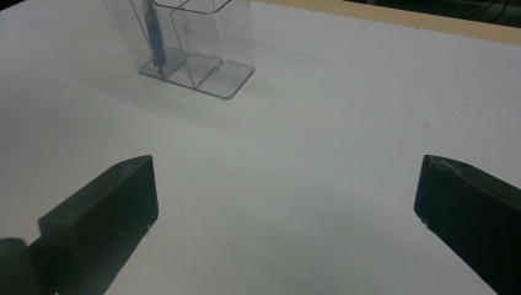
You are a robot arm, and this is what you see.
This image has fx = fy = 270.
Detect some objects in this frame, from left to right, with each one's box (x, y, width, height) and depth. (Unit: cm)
- clear plastic pen holder: [103, 0, 151, 98]; 22.3 cm
- blue pen: [144, 0, 22, 79]; 23.2 cm

